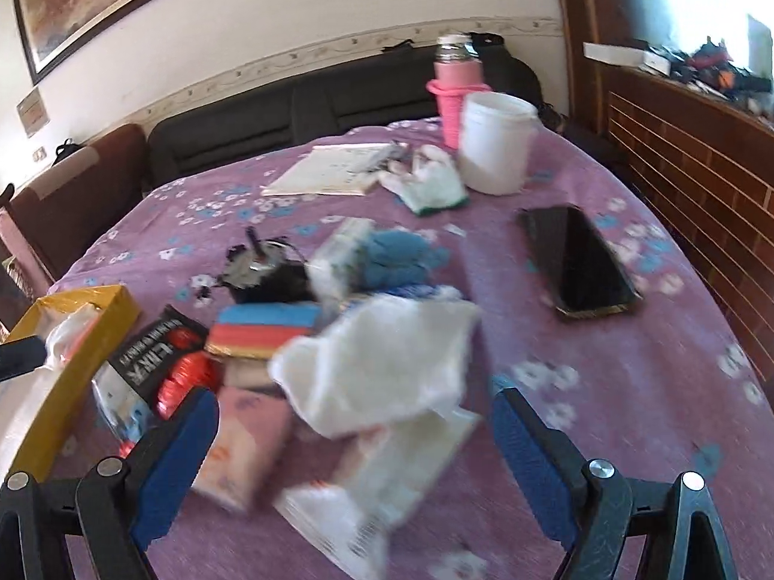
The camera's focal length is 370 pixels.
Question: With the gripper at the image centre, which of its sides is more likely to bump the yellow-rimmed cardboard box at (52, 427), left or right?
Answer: left

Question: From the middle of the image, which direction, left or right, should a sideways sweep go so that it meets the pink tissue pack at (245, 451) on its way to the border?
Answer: left

